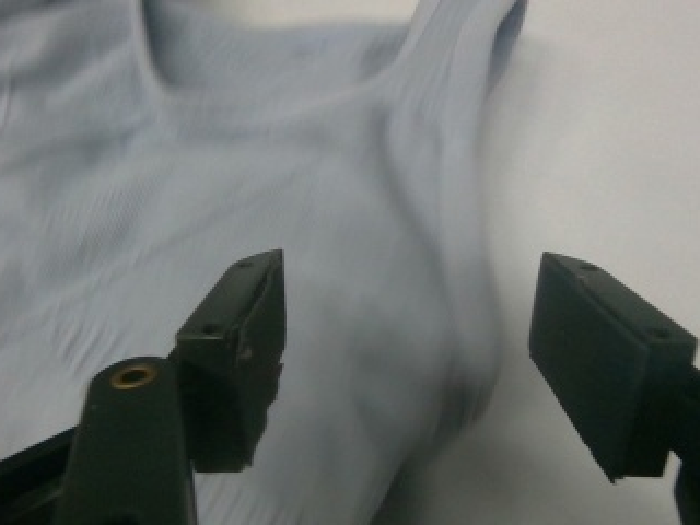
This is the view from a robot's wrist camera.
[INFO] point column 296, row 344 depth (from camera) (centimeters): 17.2
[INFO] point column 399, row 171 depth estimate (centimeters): 19.8
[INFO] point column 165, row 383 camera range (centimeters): 6.5
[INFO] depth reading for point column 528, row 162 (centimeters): 20.1
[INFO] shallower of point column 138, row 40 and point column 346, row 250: point column 346, row 250
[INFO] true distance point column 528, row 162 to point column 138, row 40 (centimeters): 20.2
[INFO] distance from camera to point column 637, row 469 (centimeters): 7.2
